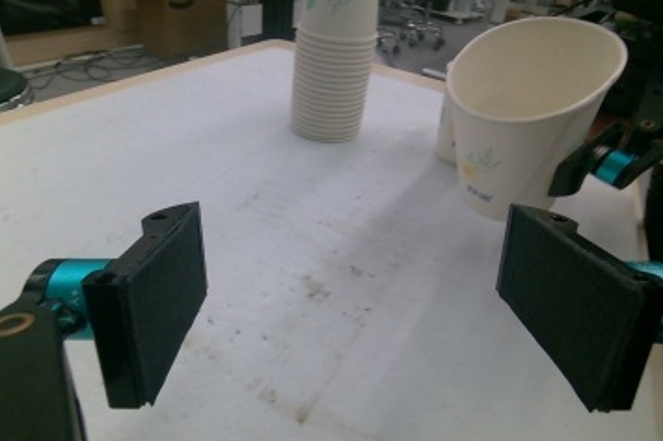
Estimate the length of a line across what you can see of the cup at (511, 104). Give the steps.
Physical span ≈ 6.8 cm
Endpoints: (449, 72), (579, 140)
Span in pixels = √((579 − 449)² + (140 − 72)²) = 147 px
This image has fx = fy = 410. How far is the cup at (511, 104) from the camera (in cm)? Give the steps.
Depth = focal length × physical span / span in pixels = 410 × 6.8 / 147 = 19.0 cm
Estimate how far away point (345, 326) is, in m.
0.217
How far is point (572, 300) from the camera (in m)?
0.078
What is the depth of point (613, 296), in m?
0.068
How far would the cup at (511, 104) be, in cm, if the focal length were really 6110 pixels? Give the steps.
Depth = focal length × physical span / span in pixels = 6110 × 6.8 / 147 = 282.6 cm
